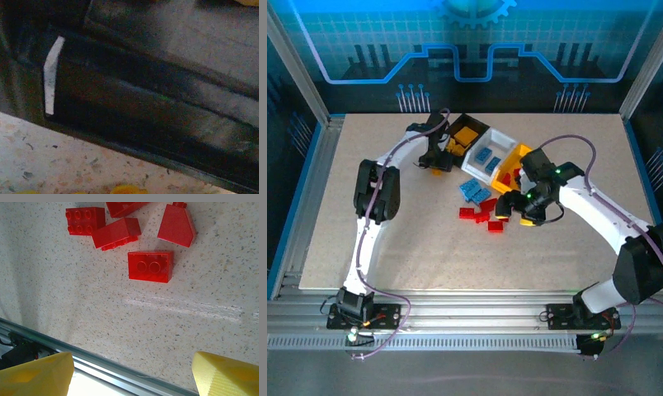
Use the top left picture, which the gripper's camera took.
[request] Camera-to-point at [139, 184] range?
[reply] 3.7 inches
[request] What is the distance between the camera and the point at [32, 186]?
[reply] 3.6 inches
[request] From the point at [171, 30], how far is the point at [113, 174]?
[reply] 2.0 inches
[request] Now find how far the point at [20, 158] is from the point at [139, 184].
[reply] 1.7 inches
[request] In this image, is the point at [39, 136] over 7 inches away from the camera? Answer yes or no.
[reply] no
